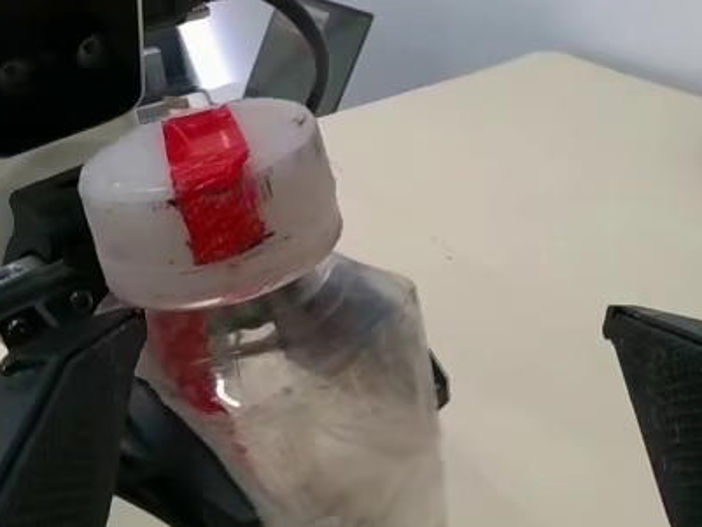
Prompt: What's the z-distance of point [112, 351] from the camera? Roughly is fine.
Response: 9 cm

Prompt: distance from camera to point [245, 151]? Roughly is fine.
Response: 11 cm

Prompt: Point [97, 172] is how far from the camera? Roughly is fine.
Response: 12 cm

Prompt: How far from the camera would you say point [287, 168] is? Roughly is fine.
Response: 11 cm

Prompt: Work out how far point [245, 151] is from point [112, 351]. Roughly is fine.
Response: 4 cm

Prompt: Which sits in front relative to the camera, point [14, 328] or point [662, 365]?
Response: point [662, 365]

